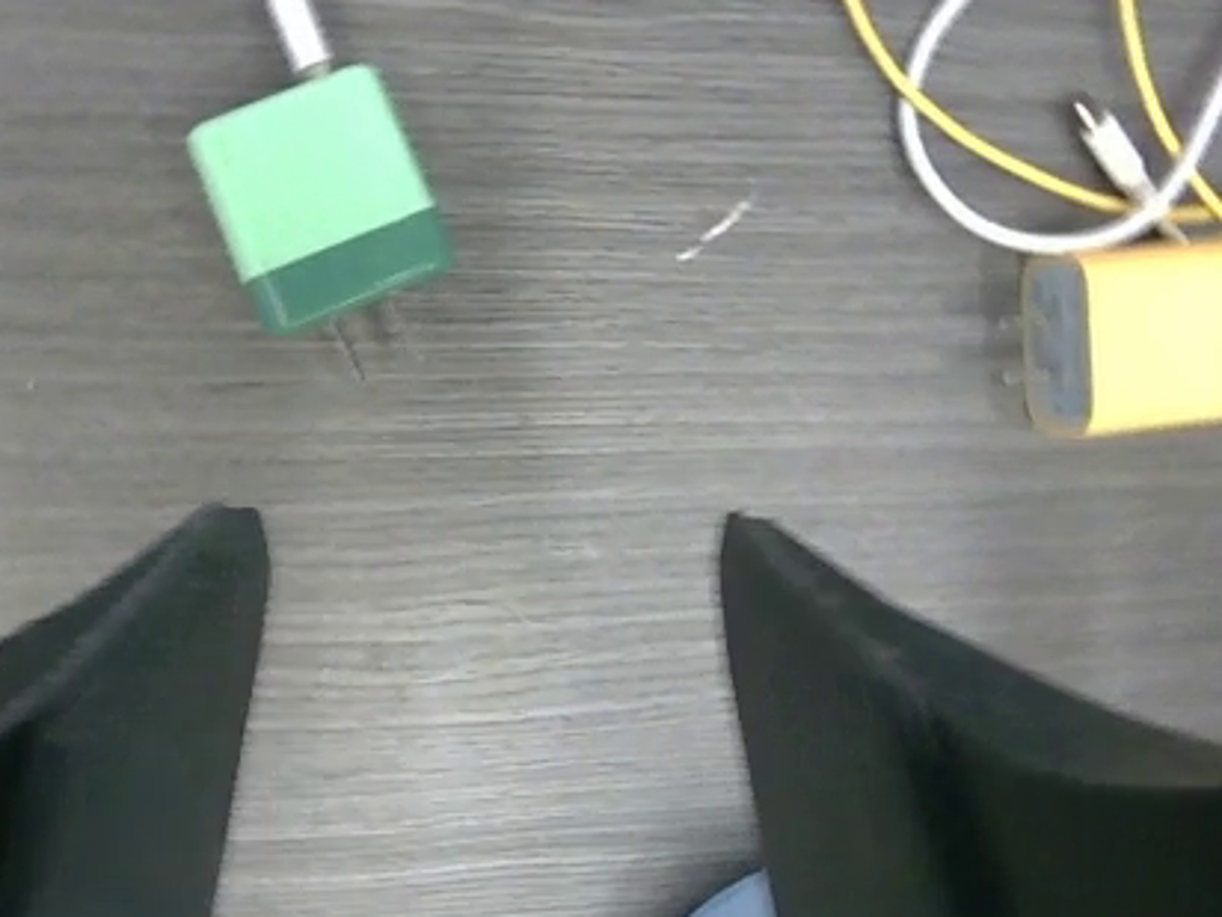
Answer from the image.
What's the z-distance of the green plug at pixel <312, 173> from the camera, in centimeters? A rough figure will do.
22 cm

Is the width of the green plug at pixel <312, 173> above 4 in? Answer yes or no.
no

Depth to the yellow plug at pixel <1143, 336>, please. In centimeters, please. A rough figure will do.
26 cm

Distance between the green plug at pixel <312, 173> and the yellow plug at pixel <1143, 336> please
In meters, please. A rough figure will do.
0.18 m

